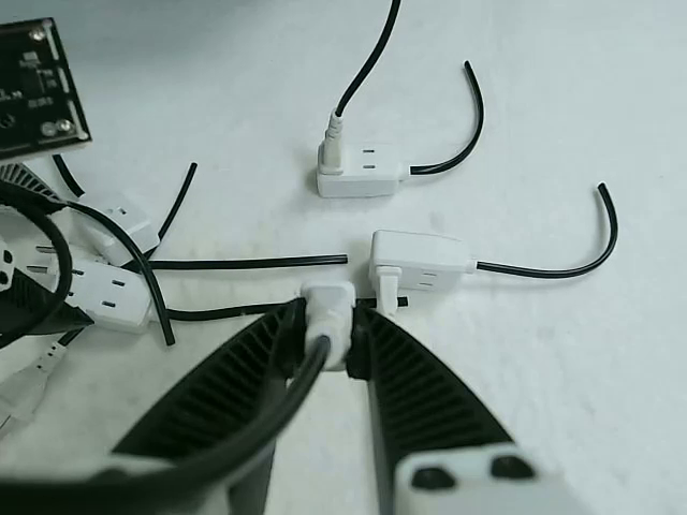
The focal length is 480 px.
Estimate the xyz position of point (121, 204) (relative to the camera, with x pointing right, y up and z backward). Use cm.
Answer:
(-14.0, 3.2, -29.5)

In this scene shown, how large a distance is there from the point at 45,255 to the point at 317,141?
0.593 ft

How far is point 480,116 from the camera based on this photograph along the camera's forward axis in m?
0.334

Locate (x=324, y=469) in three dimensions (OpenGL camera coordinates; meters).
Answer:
(-0.013, -0.099, -0.228)

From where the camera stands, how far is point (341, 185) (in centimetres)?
29.1

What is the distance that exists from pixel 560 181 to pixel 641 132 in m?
0.075

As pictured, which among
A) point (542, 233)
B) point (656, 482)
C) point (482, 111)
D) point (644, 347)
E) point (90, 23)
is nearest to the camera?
point (656, 482)

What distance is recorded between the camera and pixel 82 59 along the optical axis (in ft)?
1.257

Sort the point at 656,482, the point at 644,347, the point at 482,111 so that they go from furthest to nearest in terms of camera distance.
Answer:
the point at 482,111, the point at 644,347, the point at 656,482

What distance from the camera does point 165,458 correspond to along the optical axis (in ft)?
0.260

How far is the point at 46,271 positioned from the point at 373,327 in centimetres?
22.7

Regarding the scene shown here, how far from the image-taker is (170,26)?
0.401 m

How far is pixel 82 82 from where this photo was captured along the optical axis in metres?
0.370

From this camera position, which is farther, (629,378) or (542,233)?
(542,233)

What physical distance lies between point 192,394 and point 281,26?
0.370m

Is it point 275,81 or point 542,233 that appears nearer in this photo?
point 542,233

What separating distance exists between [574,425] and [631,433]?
0.087 ft

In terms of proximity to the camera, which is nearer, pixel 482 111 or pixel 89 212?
pixel 89 212

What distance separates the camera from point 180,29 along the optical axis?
1.305ft

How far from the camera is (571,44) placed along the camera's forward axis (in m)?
0.374

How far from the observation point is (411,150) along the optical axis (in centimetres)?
32.6

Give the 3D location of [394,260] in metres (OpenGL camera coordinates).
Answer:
(0.022, -0.001, -0.257)

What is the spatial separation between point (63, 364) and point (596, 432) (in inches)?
10.74
